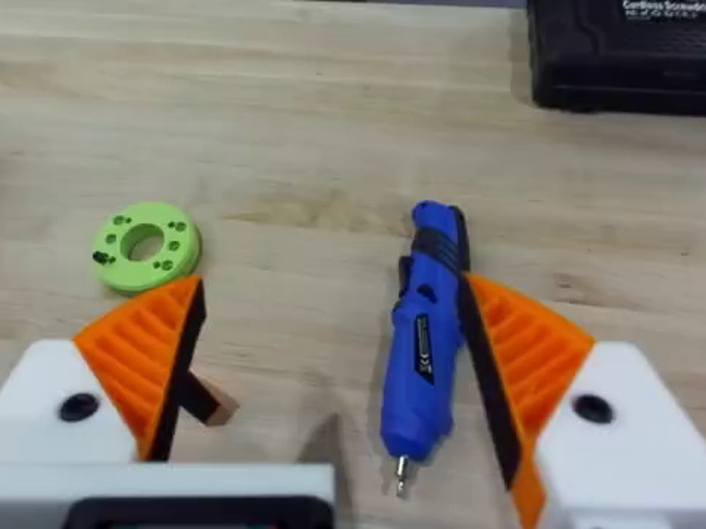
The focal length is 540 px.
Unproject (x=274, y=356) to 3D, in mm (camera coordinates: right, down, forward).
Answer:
(-62, 72, 420)

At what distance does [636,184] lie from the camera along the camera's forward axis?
490 mm

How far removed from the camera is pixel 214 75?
57.2cm

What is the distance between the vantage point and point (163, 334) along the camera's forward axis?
0.175m

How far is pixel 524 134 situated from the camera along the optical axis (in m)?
0.521

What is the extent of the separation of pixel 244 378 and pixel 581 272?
0.931ft

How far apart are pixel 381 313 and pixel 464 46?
1.064ft

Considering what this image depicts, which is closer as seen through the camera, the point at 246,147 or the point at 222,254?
the point at 222,254

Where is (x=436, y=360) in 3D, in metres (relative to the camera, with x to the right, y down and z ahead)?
(0.056, 0.066, 0.373)

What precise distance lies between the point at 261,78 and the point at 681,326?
450 millimetres

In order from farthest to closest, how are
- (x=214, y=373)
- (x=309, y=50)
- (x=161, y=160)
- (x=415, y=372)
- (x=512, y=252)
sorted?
(x=309, y=50)
(x=161, y=160)
(x=512, y=252)
(x=214, y=373)
(x=415, y=372)

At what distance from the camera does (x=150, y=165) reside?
20.25 inches

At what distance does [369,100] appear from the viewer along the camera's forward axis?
0.547 m

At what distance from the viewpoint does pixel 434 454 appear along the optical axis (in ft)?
1.262

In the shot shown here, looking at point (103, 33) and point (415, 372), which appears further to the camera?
point (103, 33)

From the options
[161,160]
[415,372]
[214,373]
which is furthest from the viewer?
[161,160]

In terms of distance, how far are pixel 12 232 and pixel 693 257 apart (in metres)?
0.593

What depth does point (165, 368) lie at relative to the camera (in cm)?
16.8

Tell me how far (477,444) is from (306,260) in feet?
0.645

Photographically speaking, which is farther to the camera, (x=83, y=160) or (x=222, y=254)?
(x=83, y=160)

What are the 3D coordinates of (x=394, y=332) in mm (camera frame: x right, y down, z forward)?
(30, 50, 393)

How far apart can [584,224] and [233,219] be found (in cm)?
30.7

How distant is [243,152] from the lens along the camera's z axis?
1.705 ft
